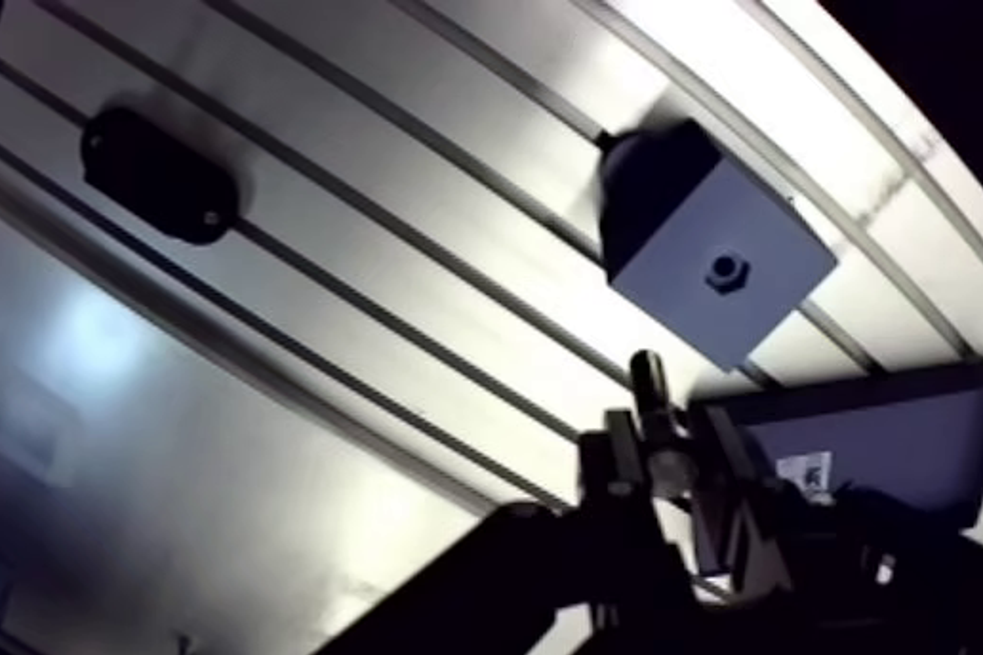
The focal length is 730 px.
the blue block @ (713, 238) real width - 0.076m.
